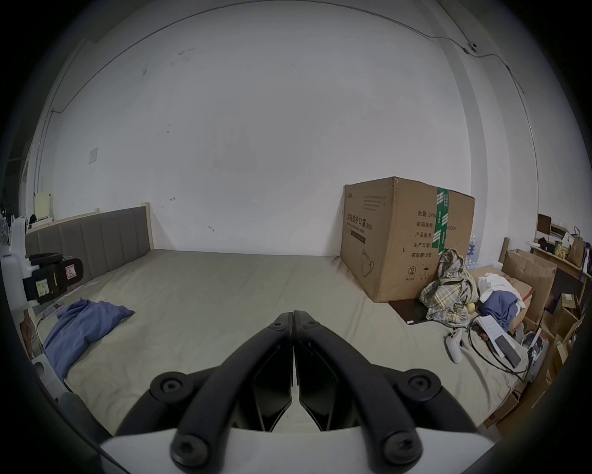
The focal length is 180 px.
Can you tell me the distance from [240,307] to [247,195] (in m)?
0.756

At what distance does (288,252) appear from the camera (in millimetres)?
1204

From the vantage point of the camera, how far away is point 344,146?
3.410 feet

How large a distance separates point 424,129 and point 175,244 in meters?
2.187

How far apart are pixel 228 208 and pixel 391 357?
1.169m

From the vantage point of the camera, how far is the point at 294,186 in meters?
1.104

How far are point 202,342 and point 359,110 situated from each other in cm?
149.5

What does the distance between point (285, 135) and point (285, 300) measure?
0.977 metres

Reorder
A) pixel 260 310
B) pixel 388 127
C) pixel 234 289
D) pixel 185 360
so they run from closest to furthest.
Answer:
pixel 185 360, pixel 260 310, pixel 234 289, pixel 388 127

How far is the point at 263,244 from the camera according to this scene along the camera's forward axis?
118.6 centimetres

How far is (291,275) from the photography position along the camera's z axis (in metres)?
0.881

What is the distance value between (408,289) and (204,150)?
144.1 cm

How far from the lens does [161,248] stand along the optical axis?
1167 mm

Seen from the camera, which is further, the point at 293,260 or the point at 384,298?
the point at 293,260

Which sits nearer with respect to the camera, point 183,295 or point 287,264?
point 183,295

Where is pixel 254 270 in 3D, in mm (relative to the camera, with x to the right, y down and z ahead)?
(-222, 174, 913)

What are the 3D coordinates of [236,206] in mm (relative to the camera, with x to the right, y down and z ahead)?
(-395, -210, 1123)

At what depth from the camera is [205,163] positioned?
1043 mm

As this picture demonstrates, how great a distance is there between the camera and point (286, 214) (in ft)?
3.759

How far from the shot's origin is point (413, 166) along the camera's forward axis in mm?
1065

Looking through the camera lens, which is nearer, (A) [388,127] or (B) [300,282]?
(B) [300,282]

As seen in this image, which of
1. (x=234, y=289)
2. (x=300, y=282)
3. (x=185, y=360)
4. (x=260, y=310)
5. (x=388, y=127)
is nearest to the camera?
(x=185, y=360)

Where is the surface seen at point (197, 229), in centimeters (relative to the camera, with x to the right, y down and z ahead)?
(-71.8, -6.0, 114.8)
